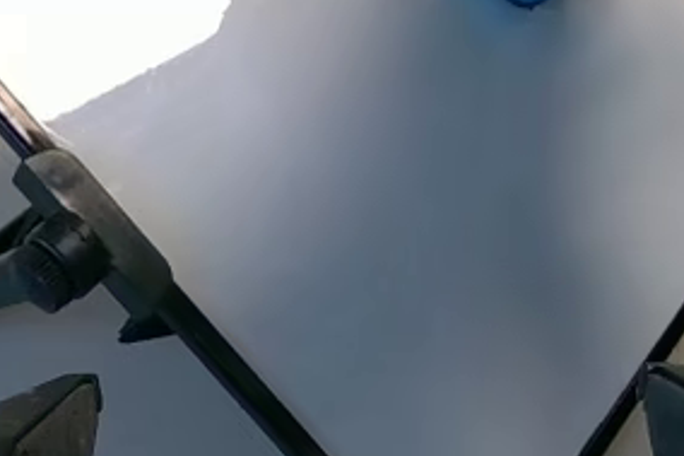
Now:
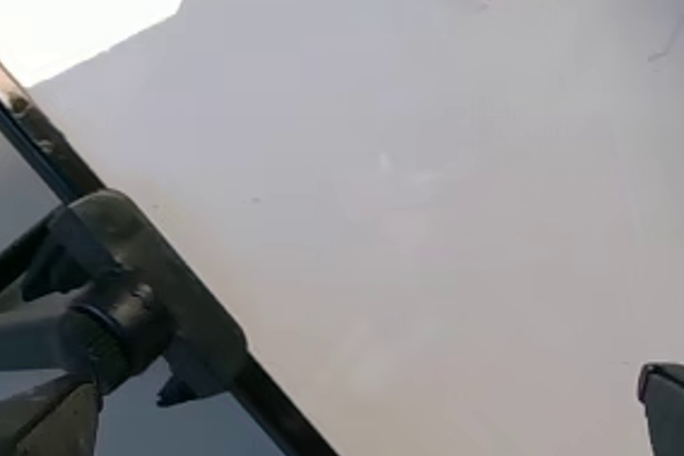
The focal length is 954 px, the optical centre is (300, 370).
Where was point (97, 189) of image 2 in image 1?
[50, 150]
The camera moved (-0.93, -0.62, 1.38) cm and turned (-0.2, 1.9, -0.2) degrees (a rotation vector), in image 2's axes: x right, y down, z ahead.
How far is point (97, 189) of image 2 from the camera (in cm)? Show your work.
Match in image 1: (50, 150)
Lens distortion: small
With the camera's turn undone = (50, 150) rotated by (0.2, -1.9, 0.2) degrees = (16, 143)
Disparity in x = 16 - 97 = -81 px
Pixels from centre = 16 - 300 = -284 px
Depth = (focal length × move right - pixels from centre × move ahead) / disparity = (954 × (-0.93) - (-284) × 1.38) / (-81) = (-887.22 - (-391.92)) / (-81) = -495.3 / (-81) = 6.1 cm
